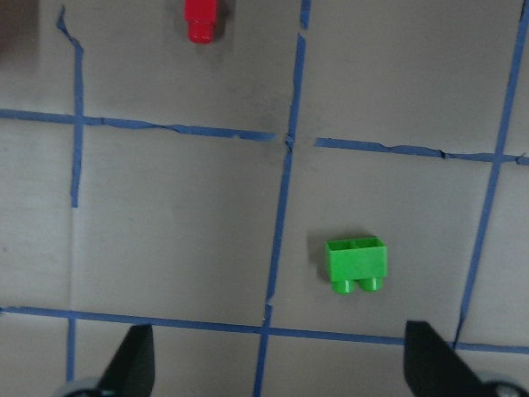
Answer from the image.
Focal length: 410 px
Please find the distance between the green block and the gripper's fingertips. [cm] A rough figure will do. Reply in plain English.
It measures 32 cm.

